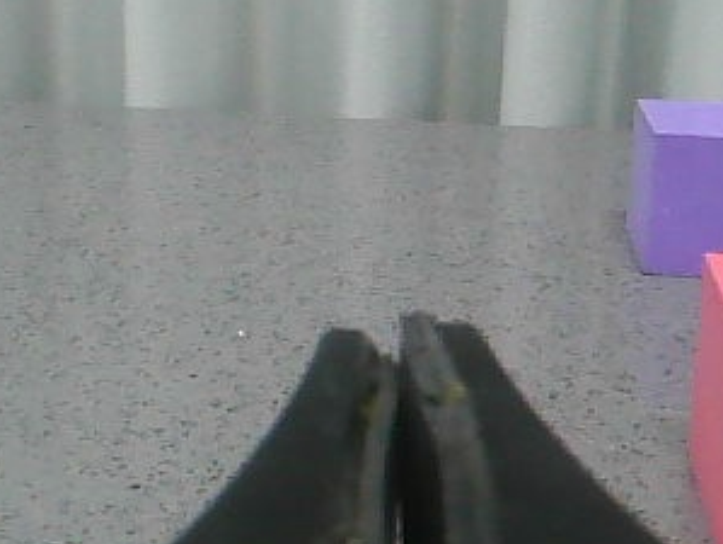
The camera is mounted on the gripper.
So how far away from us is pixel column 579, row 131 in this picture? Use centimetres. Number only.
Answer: 69.9
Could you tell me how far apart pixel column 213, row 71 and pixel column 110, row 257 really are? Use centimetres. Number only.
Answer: 26.9
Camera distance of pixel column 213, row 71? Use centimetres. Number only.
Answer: 73.1
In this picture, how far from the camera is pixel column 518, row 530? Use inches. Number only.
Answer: 3.2
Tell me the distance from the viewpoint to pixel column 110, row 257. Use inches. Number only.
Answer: 19.3
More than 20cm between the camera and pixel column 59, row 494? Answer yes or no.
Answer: Yes.
